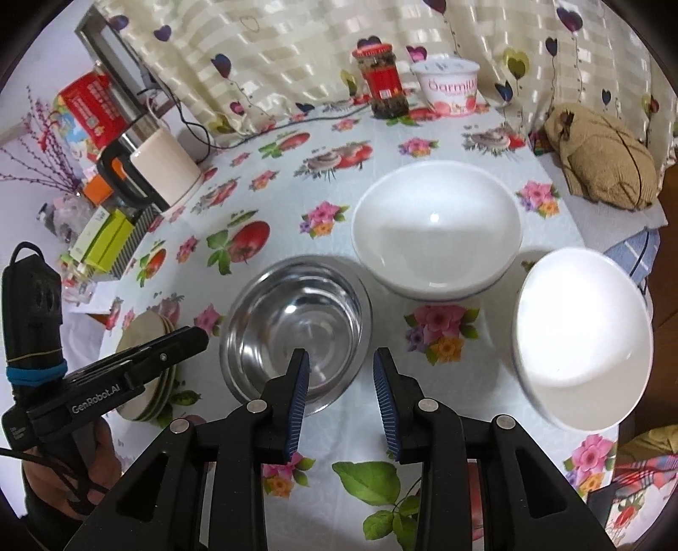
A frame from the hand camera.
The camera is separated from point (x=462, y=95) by 28.6 centimetres.
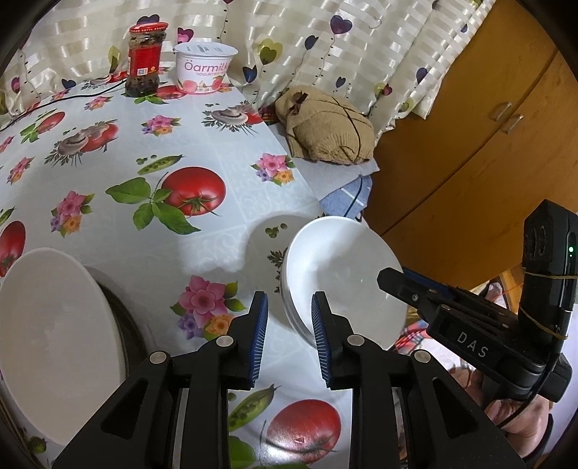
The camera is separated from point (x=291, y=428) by 13.4 centimetres.
